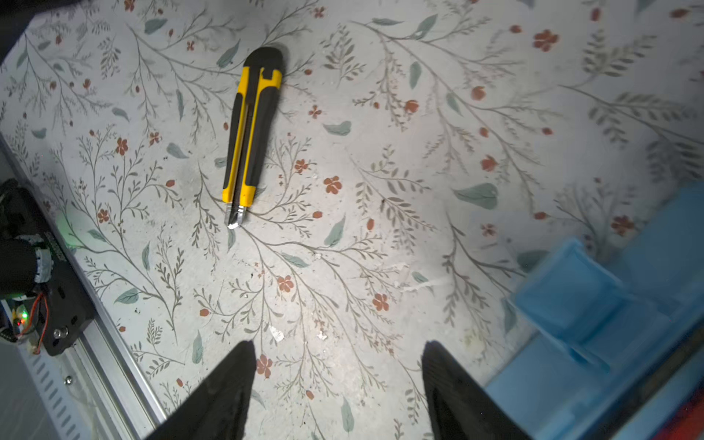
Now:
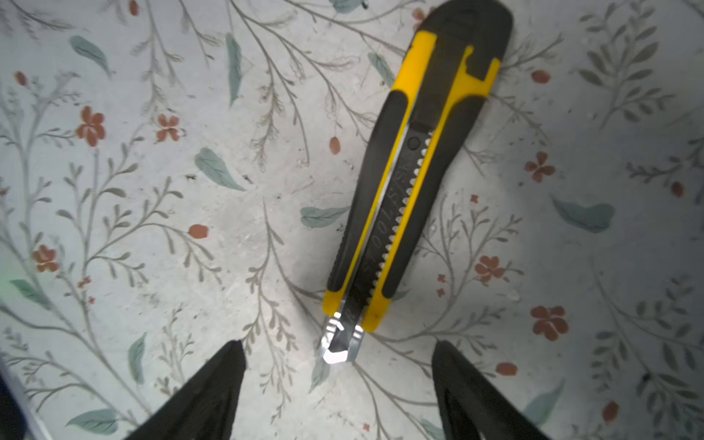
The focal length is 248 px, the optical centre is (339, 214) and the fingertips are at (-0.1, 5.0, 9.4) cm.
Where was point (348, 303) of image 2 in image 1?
[234, 195]
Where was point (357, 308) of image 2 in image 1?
[237, 195]
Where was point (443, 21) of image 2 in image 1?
[251, 60]
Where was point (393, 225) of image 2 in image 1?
[246, 151]
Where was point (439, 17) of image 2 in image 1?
[249, 59]
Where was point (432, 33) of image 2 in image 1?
[247, 66]
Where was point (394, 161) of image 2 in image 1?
[244, 123]
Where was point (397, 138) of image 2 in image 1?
[241, 113]
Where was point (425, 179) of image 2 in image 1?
[255, 127]
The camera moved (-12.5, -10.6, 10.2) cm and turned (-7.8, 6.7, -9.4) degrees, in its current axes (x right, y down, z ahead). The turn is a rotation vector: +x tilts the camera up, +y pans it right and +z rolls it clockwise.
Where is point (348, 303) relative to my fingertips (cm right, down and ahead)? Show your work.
Match in image 1: (234, 195)
Lens distortion: small
With the camera's turn undone = (234, 195) rotated by (7.8, -6.7, 9.4) degrees = (203, 137)
Disparity in y = 137 − 303 = -166 px
Pixels from centre = 137 − 214 = -77 px
Depth = (focal length × move down − pixels from centre × move ahead) ÷ disparity = (248 × (-10.6) − (-77) × 10.2) ÷ (-166) = (-2628.8 − (-785.4)) ÷ (-166) = -1843.4 ÷ (-166) = 11.1 cm
Right of the camera ≈ 0.4 cm
Down from the camera ≈ 3.7 cm
From the fingertips = (right, down, depth) − fingertips = (0.4, 3.7, 11.1) − (-0.1, 5.0, 9.4) = (0.5, -1.3, 1.7) cm
Is that point where the fingertips would close? no
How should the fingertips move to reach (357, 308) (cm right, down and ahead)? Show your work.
Match in image 1: (237, 195)
Lens distortion: small
With the camera's turn undone = (237, 195) rotated by (7.8, -6.7, 9.4) degrees = (206, 138)
Disparity in y = 138 − 308 = -170 px
Pixels from centre = 138 − 214 = -76 px
Depth = (focal length × move down − pixels from centre × move ahead) ÷ disparity = (248 × (-10.6) − (-76) × 10.2) ÷ (-170) = (-2628.8 − (-775.2)) ÷ (-170) = -1853.6 ÷ (-170) = 10.9 cm
Right of the camera ≈ 0.8 cm
Down from the camera ≈ 3.9 cm
From the fingertips = (right, down, depth) − fingertips = (0.8, 3.9, 10.9) − (-0.1, 5.0, 9.4) = (0.9, -1.1, 1.5) cm
Is that point where the fingertips would close? no
